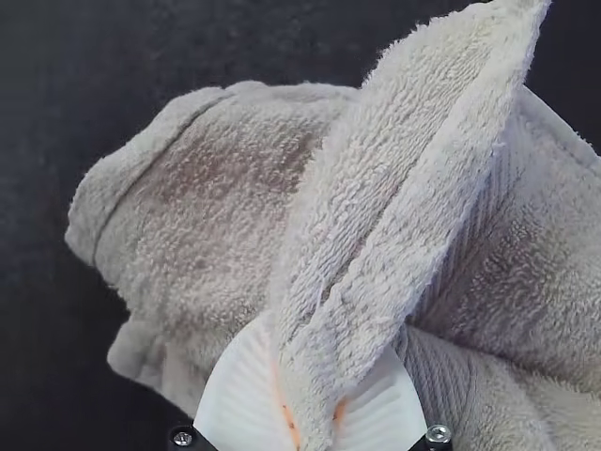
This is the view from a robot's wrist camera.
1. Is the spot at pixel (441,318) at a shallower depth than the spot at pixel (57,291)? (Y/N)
Y
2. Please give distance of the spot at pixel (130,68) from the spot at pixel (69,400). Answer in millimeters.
172
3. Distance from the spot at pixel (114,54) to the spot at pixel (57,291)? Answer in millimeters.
134
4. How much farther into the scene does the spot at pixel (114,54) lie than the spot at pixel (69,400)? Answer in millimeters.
54
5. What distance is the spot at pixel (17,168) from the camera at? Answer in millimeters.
251
